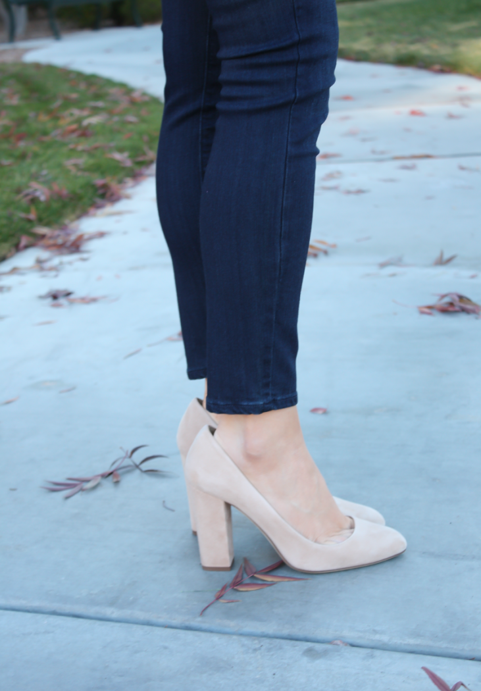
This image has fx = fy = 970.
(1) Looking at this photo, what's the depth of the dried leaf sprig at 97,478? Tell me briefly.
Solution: 104.5 cm, roughly.
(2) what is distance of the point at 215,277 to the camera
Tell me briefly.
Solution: Depth: 84.6 cm.
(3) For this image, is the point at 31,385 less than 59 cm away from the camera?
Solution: No.
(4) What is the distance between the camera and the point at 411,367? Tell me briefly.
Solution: About 125.1 cm from the camera.
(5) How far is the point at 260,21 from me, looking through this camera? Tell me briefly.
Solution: Estimated at 79.6 cm.
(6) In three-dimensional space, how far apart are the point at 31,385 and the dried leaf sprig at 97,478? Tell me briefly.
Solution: Roughly 27.9 cm in a straight line.
